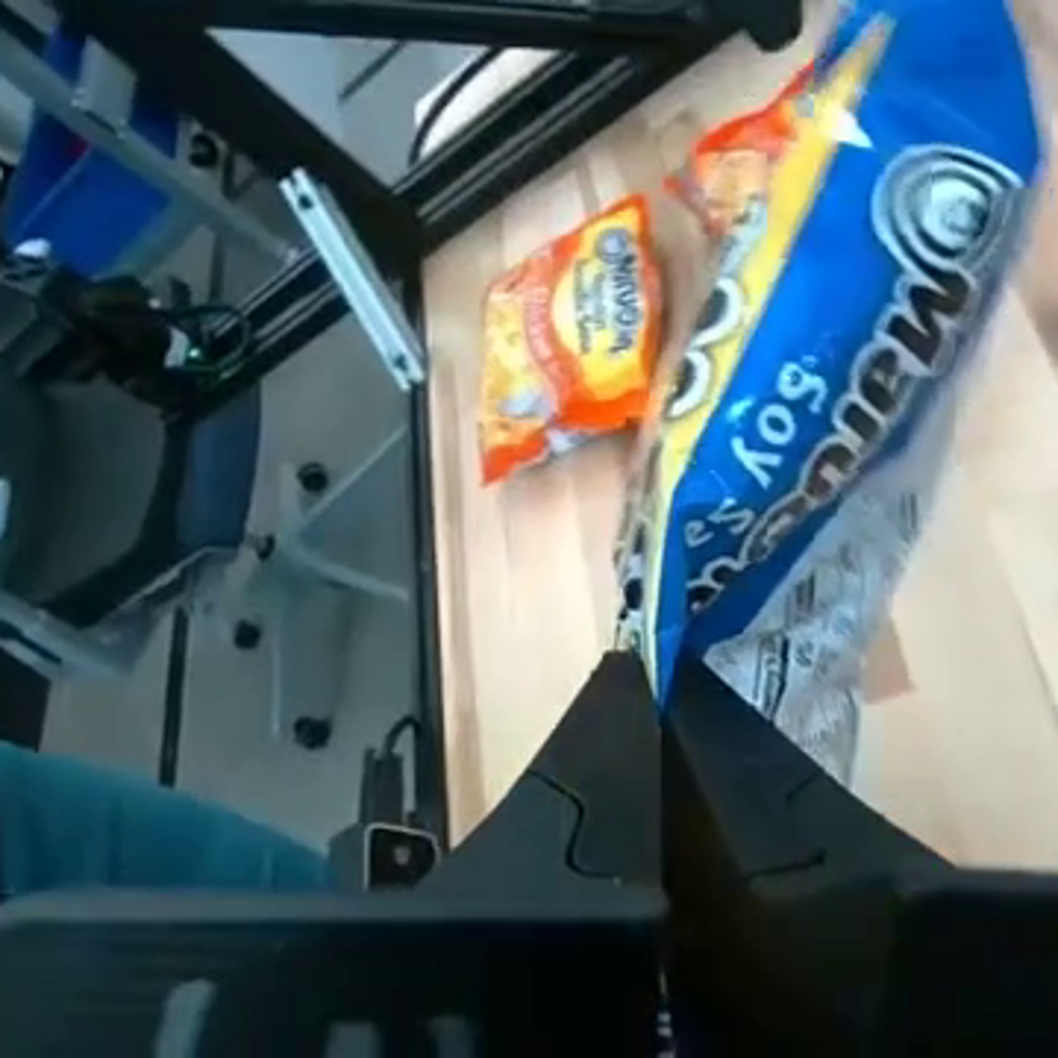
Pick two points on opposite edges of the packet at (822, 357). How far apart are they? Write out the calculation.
Actual span ≈ 3.3 cm
Endpoints: (699, 317), (956, 401)
Apparent span = sqrt((956 - 699)^2 + (401 - 317)^2) = 270 px
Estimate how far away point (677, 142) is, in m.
0.549
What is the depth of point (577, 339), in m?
0.485
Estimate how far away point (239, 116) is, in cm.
56.9
